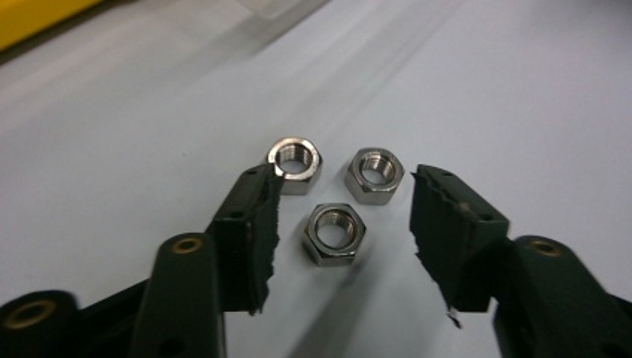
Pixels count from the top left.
Give the depth of the small hexagonal steel nut @ x=371, y=193 relative to the camera. (in inches)
5.0

Does the small hexagonal steel nut @ x=371, y=193 fit in 2 inches of space side to side? (yes/no)
yes

